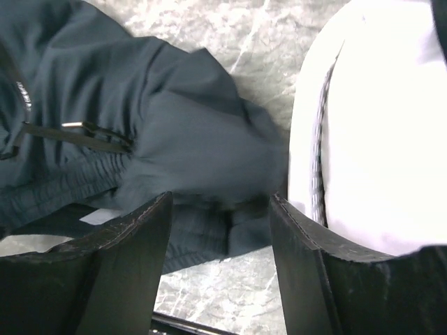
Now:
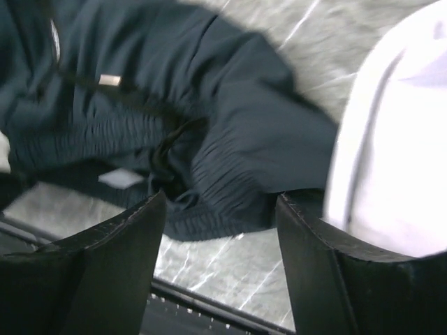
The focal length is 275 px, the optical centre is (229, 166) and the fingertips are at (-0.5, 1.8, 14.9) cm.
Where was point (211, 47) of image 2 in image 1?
[158, 76]
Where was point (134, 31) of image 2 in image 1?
[91, 76]
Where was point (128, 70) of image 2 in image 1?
[91, 113]
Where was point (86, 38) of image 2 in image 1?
[48, 90]
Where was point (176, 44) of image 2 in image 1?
[128, 80]
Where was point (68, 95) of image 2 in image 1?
[39, 148]
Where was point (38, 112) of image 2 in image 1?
[14, 170]
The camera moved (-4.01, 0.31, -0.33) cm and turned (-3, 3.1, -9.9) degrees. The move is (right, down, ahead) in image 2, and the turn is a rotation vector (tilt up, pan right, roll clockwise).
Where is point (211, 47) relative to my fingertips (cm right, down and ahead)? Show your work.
Match in image 1: (158, 76)
Lens distortion: small
Corrected for the turn = (158, 76) rotated by (3, -3.1, 9.9) degrees = (159, 46)
Shift in x = 159 - 211 = -52 px
Pixels from centre = 159 - 229 = -70 px
Depth = (focal length * move right - pixels from centre * move ahead) / shift = (275 * (-4.01) - (-70) * (-0.33)) / (-52) = (-1102.75 - 23.1) / (-52) = -1125.85 / (-52) = 21.7 cm
Right of the camera = (x - centre x) * depth / focal length = (211 - 229) * 21.7 / 275 = -1.4 cm
Down from the camera = (y - centre y) * depth / focal length = (47 - 166) * 21.7 / 275 = -9.4 cm
From the fingertips = (right, down, depth) - fingertips = (-1.4, -9.4, 21.7) - (-0.5, 1.8, 14.9) = (-0.9, -11.2, 6.8) cm
If I closed now, would that point be between the fingertips? no
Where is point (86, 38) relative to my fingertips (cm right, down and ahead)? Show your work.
Match in image 1: (48, 90)
Lens distortion: small
Corrected for the turn = (48, 90) rotated by (3, -3.1, 9.9) degrees = (40, 38)
Shift in x = 40 - 86 = -46 px
Pixels from centre = 40 - 229 = -189 px
Depth = (focal length * move right - pixels from centre * move ahead) / shift = (275 * (-4.01) - (-189) * (-0.33)) / (-46) = (-1102.75 - 62.37) / (-46) = -1165.12 / (-46) = 25.3 cm
Right of the camera ~ -13.3 cm
Down from the camera ~ -11.9 cm
From the fingertips = (right, down, depth) - fingertips = (-13.3, -11.9, 25.3) - (-0.5, 1.8, 14.9) = (-12.8, -13.7, 10.4) cm
If I closed now, would that point be between the fingertips? no
